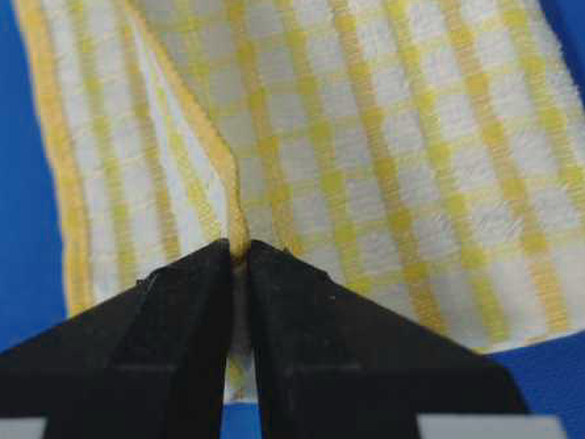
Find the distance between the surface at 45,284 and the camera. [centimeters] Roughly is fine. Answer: Roughly 23cm
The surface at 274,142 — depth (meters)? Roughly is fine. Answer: Roughly 0.21m
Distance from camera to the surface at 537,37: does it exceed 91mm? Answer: Yes
